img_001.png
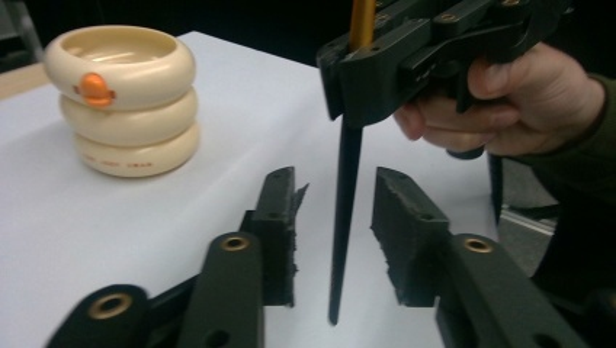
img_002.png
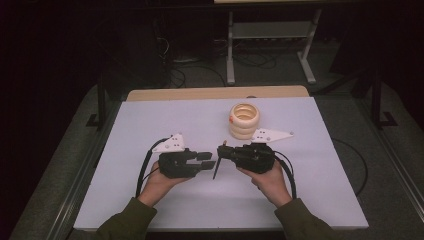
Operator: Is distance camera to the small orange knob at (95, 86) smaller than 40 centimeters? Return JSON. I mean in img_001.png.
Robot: {"result": true}
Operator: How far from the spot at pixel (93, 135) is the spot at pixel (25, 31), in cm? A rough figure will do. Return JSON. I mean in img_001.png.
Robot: {"result_cm": 167}
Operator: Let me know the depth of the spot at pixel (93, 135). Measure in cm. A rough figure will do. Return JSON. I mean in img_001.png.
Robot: {"result_cm": 24}
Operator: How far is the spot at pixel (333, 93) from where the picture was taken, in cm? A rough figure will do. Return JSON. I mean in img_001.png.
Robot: {"result_cm": 11}
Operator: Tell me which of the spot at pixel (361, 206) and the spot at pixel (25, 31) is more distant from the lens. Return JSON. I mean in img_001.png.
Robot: {"result": "spot at pixel (25, 31)"}
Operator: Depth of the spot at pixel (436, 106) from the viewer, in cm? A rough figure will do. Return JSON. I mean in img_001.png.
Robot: {"result_cm": 18}
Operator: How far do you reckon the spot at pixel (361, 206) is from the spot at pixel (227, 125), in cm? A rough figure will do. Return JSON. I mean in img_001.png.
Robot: {"result_cm": 17}
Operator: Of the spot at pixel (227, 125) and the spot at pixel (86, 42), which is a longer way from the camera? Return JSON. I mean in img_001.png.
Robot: {"result": "spot at pixel (227, 125)"}
